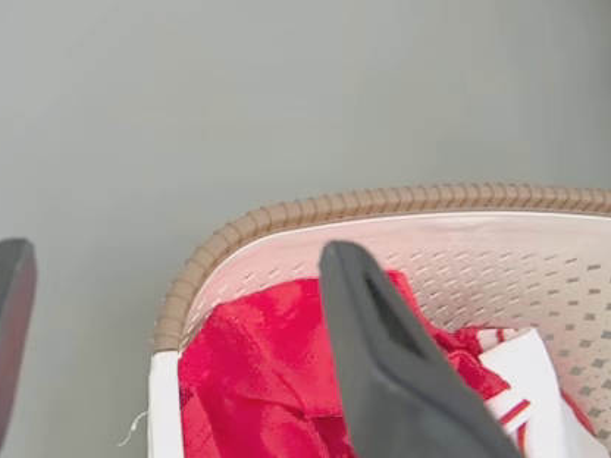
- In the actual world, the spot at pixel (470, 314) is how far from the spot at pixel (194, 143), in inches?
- 7.4 inches
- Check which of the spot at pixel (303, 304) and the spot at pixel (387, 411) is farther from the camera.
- the spot at pixel (303, 304)
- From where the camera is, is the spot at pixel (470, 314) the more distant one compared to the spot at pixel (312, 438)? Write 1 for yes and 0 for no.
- 1
